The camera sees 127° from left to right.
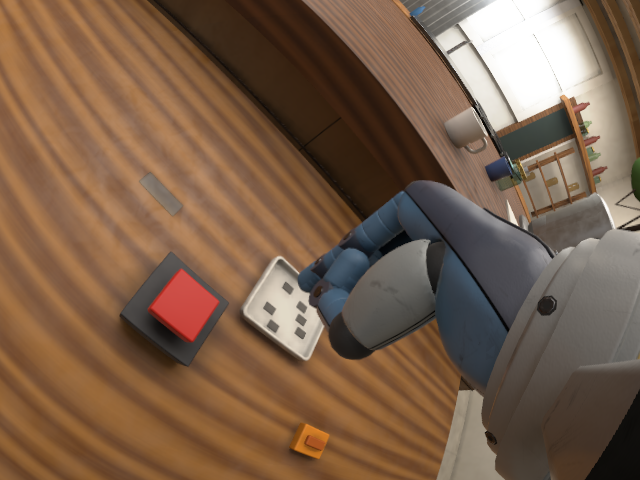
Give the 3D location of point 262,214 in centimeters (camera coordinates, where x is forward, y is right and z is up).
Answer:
(49.0, -9.9, 4.4)

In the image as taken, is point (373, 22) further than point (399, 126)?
Yes

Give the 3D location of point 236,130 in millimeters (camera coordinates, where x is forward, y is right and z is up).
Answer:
(503, -158, 207)

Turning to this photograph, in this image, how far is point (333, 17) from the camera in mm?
439

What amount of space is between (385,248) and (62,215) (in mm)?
387

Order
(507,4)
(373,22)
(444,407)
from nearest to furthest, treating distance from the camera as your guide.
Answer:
(373,22), (444,407), (507,4)

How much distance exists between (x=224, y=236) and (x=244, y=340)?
16.1cm

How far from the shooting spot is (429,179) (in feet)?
1.802

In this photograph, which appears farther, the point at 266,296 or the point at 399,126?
the point at 399,126

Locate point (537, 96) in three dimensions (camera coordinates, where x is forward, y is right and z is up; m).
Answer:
(2.599, 2.759, 1.820)

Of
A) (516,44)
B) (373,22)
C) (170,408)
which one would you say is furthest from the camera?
(516,44)

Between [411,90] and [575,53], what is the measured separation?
3.716 meters

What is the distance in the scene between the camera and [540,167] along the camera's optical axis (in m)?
2.965

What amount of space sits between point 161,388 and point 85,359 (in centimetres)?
10.5

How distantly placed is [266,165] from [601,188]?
4905 mm

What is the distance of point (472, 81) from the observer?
114.21 inches

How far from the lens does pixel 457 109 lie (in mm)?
935

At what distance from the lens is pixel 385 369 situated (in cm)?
57.9

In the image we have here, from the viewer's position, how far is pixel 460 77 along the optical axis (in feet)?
7.172

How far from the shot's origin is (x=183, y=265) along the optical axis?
1.061 ft

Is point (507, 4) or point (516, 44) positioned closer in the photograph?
point (507, 4)

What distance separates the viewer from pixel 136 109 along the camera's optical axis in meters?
0.372

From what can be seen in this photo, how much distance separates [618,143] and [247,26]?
186.74 inches
